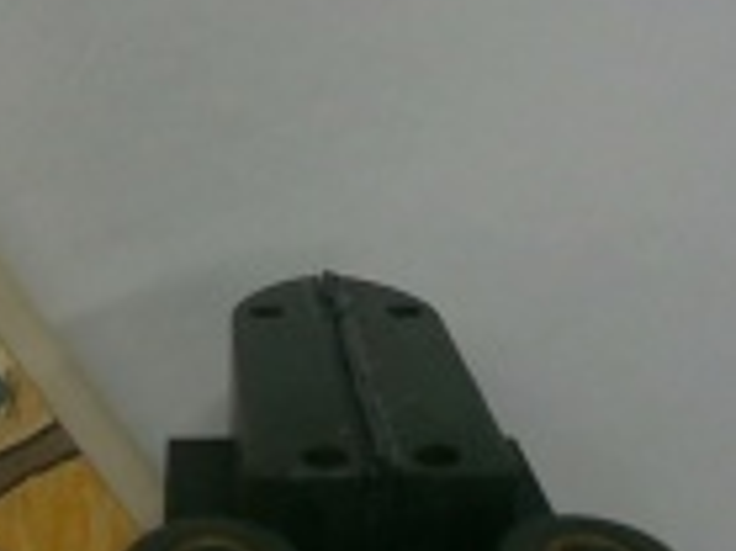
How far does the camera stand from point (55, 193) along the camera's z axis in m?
0.117

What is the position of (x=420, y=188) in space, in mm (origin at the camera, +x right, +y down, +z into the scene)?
(5, -9, 123)

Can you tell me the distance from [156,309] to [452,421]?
0.043 m

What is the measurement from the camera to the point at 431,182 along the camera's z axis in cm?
12.3

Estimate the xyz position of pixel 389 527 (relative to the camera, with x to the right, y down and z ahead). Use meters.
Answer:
(0.001, 0.017, 0.077)

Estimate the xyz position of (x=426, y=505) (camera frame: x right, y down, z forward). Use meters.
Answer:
(0.004, 0.015, 0.077)

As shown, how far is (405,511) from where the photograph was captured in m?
0.077

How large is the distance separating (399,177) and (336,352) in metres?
0.036

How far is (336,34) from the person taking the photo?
4.99 inches

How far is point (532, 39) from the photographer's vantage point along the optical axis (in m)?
0.130

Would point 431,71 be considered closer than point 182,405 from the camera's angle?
No

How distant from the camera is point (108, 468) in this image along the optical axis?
0.103 metres

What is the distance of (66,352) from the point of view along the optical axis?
113 mm

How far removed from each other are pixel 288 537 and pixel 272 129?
57 millimetres

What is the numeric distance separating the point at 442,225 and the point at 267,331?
0.035m

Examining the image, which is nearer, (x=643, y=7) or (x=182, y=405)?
(x=182, y=405)

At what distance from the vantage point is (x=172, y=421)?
98 millimetres

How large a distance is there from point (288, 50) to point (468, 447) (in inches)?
2.37

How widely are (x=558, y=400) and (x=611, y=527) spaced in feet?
0.136

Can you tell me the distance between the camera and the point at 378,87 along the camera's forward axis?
12.6cm
